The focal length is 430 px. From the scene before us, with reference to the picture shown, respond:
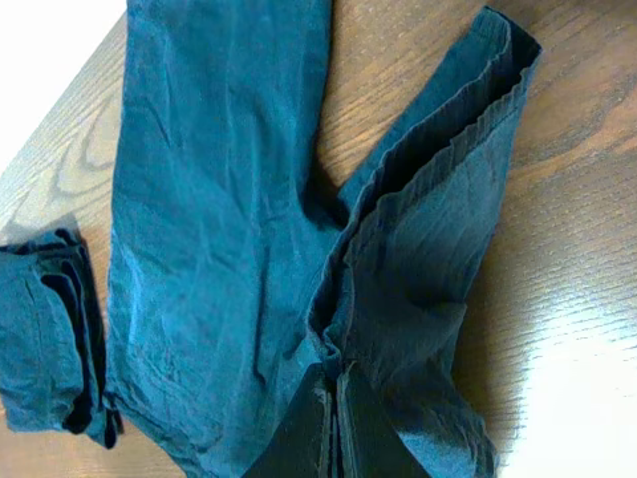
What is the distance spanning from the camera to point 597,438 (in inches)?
9.76

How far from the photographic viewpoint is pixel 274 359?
1.258ft

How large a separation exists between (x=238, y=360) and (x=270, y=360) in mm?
38

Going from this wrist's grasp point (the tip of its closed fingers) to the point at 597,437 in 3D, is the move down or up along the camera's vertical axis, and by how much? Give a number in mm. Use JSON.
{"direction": "down", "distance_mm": 83}

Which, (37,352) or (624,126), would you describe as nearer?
(624,126)

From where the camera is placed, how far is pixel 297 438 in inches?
2.44

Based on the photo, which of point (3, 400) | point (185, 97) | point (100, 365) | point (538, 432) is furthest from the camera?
point (3, 400)

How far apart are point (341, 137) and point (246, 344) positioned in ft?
0.68

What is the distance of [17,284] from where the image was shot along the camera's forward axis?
58.1 centimetres

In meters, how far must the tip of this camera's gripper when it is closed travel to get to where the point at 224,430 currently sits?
0.38

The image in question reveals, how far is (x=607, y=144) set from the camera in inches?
9.05

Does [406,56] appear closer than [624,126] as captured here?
No

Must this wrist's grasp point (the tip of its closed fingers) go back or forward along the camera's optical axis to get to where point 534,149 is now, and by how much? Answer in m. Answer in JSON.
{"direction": "forward", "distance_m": 0.156}

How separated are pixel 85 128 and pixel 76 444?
45.5cm

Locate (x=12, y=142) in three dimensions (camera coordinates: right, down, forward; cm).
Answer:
(-44.4, -14.0, 63.4)

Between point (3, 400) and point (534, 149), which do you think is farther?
point (3, 400)

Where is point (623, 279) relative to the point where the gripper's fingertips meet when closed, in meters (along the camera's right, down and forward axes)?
(0.167, -0.012, 0.138)

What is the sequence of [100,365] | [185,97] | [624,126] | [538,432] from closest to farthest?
[624,126]
[538,432]
[185,97]
[100,365]

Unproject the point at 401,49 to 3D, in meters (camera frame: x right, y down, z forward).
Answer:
(0.057, -0.129, 0.291)

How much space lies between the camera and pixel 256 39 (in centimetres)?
35.2

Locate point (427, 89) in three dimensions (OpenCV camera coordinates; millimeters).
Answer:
(72, -98, 278)

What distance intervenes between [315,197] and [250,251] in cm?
8.3

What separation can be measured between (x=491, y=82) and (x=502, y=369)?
0.18 m

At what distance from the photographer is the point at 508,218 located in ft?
0.86

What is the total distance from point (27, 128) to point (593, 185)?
2.254 feet

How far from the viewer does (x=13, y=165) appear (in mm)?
657

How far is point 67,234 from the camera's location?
562mm
